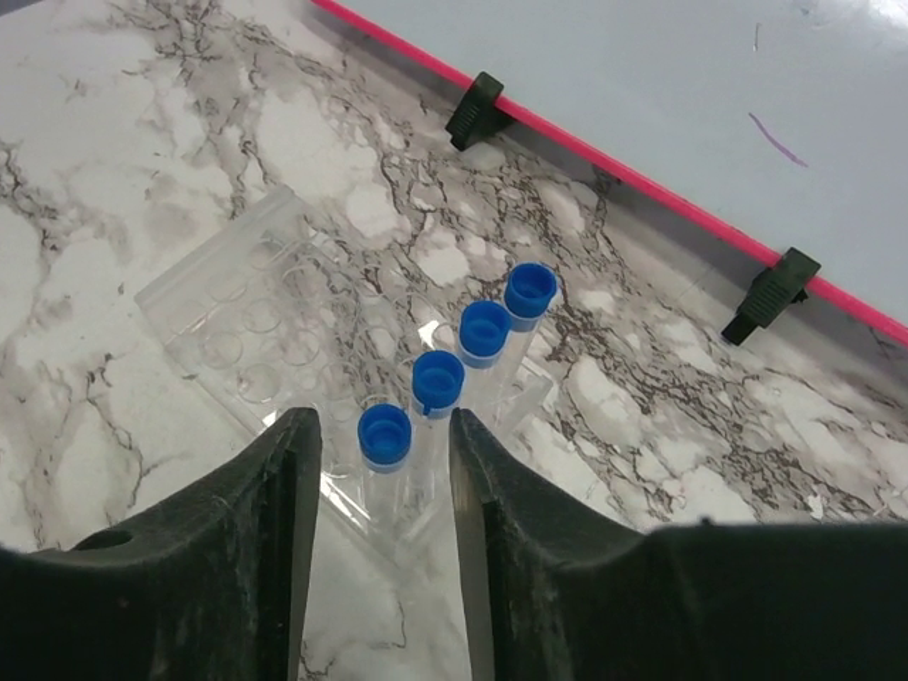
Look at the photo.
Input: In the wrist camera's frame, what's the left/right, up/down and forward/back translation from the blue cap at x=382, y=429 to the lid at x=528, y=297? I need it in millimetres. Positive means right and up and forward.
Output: 38, 33, 21
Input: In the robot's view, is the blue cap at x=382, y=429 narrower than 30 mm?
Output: Yes.
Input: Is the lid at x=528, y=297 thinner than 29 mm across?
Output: Yes.
